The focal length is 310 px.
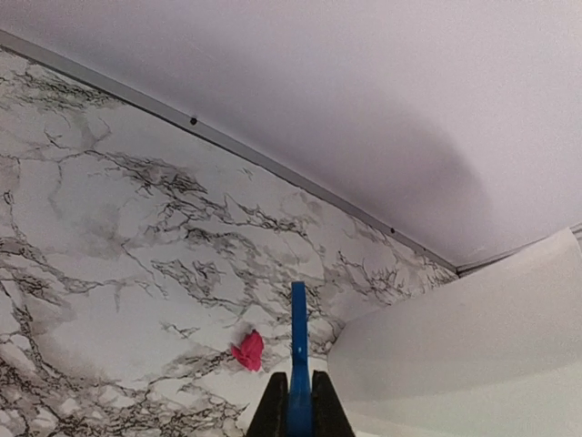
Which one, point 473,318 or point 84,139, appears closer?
point 473,318

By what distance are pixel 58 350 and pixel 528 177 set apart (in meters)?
0.634

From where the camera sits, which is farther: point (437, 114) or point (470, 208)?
point (470, 208)

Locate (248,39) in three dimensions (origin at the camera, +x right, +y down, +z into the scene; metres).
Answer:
(-0.047, -0.181, 0.262)

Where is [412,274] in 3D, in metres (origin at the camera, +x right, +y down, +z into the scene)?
(0.218, 0.094, 0.548)

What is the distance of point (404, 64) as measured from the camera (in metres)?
0.273

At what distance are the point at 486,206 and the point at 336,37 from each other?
0.409 metres

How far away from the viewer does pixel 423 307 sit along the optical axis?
0.936 feet

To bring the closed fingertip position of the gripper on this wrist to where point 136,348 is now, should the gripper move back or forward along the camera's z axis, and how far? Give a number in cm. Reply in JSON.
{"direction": "forward", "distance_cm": 12.6}

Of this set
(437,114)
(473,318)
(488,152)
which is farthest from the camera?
(488,152)

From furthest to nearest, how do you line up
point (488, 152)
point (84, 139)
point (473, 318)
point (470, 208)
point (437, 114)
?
point (470, 208) > point (488, 152) > point (437, 114) > point (84, 139) > point (473, 318)

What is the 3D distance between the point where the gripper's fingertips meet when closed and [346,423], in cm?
3.2

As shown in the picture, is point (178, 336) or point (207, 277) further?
point (207, 277)

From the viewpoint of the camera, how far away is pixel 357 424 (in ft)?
1.015

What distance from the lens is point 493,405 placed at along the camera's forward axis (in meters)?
0.175

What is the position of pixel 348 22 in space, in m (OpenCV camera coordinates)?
(0.048, -0.186, 0.239)

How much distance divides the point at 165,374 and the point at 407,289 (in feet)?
1.408

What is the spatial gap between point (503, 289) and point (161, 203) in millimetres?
319

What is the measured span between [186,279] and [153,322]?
54 millimetres

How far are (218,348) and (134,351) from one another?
3.18 inches

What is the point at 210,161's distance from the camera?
0.337 metres

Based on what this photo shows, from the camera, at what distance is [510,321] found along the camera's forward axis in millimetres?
189

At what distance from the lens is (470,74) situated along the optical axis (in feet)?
0.882

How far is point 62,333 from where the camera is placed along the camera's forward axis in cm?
18.1

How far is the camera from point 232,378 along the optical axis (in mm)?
264

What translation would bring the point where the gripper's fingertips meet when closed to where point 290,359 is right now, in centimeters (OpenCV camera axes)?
(-0.8, 9.3, 22.0)

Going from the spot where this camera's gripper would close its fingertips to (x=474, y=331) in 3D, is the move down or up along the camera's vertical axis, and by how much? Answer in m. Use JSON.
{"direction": "down", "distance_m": 0.035}
